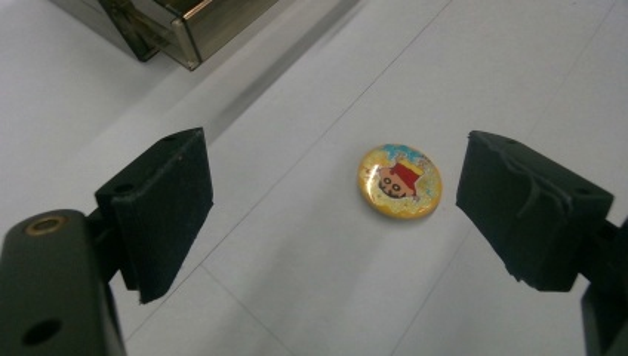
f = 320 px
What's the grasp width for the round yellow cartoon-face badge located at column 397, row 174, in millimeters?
Just about 43 mm.
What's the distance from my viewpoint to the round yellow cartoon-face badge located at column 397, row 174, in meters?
About 0.166 m from the camera.
